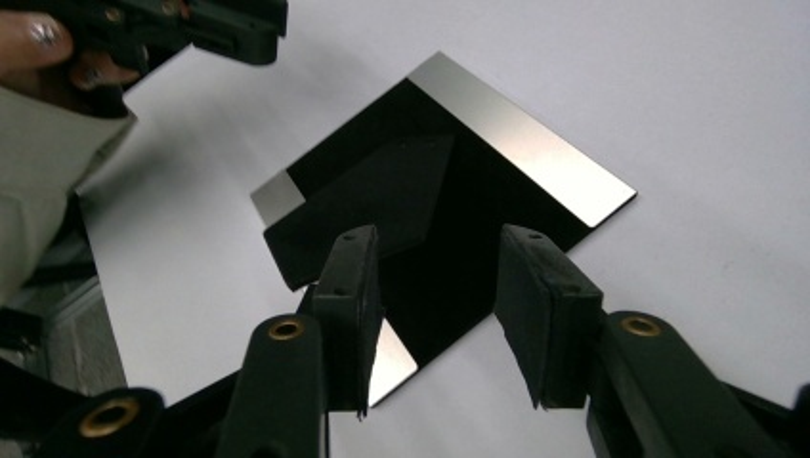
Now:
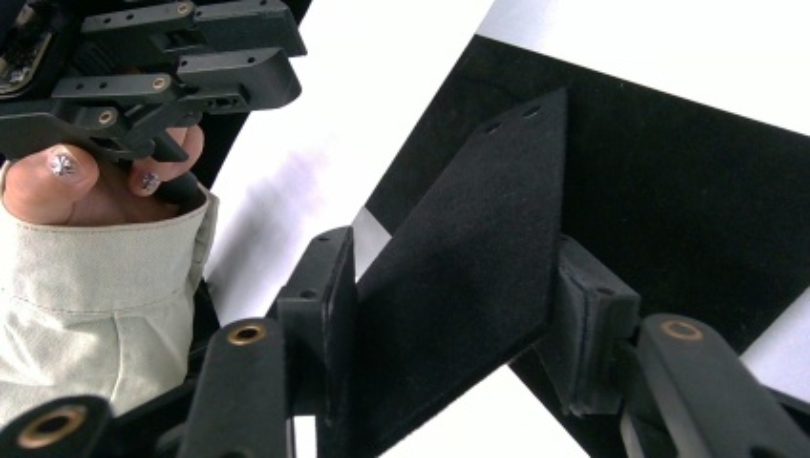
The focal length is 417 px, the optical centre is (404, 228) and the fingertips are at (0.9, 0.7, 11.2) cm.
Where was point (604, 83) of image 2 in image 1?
[477, 141]
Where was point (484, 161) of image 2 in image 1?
[394, 161]
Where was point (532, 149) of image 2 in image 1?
[426, 165]
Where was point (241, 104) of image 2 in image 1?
[229, 51]
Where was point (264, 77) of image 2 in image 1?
[256, 41]
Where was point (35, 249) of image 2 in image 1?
out of view
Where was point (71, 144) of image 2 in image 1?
[58, 19]
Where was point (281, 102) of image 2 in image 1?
[258, 61]
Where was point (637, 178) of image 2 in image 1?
[478, 200]
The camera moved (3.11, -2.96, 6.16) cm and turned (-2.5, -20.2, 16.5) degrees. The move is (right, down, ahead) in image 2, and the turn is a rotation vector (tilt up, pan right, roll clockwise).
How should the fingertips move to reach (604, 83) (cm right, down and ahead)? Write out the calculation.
In image 1: (477, 141)
Lens distortion: small, but the parallax is too slight for a reliable depth
Estimated depth ≈ 15.1 cm
Right of the camera = (x − centre x) × depth / focal length = (604 − 404) × 15.1 / 417 = 7.2 cm
Down from the camera = (y − centre y) × depth / focal length = (83 − 228) × 15.1 / 417 = -5.3 cm
From the fingertips = (right, down, depth) − fingertips = (7.2, -5.3, 15.1) − (0.9, 0.7, 11.2) = (6.3, -6.0, 3.9) cm
Between the fingers? no
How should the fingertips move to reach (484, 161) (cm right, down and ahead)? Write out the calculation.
In image 1: (394, 161)
Lens distortion: small
Without the rotation = (394, 161) rotated by (2.5, 20.2, -16.5) degrees = (521, 123)
Shift in y = 123 − 161 = -38 px
Pixels from centre = 123 − 228 = -105 px
Depth = (focal length × move down − pixels from centre × move ahead) / shift = (417 × (-2.96) − (-105) × 6.16) / (-38) = (-1234.32 − (-646.8)) / (-38) = -587.52 / (-38) = 15.5 cm
Right of the camera = (x − centre x) × depth / focal length = (484 − 404) × 15.5 / 417 = 3.0 cm
Down from the camera = (y − centre y) × depth / focal length = (161 − 228) × 15.5 / 417 = -2.5 cm
From the fingertips = (right, down, depth) − fingertips = (3.0, -2.5, 15.5) − (0.9, 0.7, 11.2) = (2.1, -3.2, 4.3) cm
Between the fingers? no
